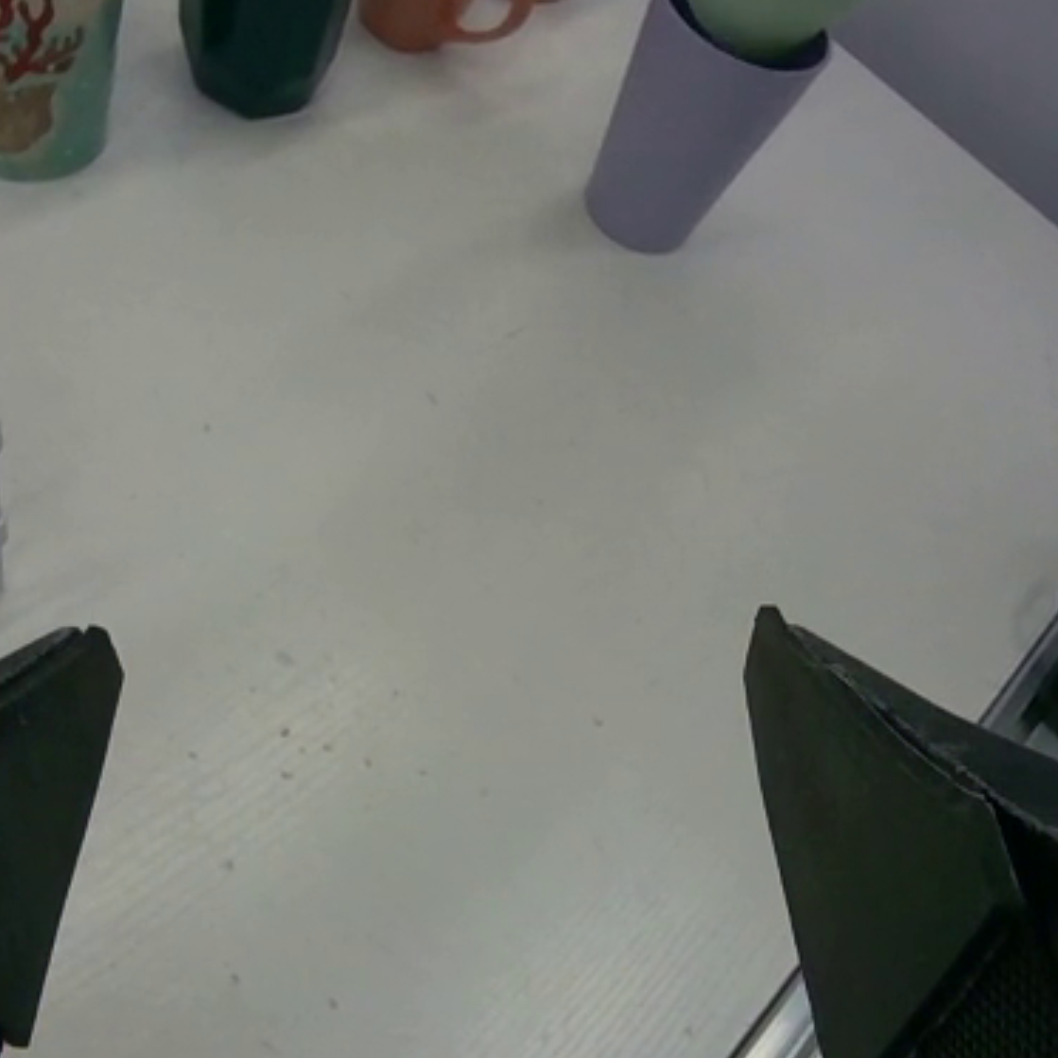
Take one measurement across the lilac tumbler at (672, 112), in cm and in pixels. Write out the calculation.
Real size ≈ 6.9 cm
Endpoints: (623, 84), (749, 155)
Apparent size = √((749 - 623)² + (155 - 84)²) = 145 px
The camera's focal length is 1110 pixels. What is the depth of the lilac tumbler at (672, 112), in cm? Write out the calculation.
Depth = focal length × real size / apparent size = 1110 × 6.9 / 145 = 52.8 cm
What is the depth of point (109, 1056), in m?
0.330
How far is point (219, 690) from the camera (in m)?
0.398
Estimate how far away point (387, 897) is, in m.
0.377
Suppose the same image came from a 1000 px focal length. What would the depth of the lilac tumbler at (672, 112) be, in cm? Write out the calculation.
Depth = focal length × real size / apparent size = 1000 × 6.9 / 145 = 47.6 cm
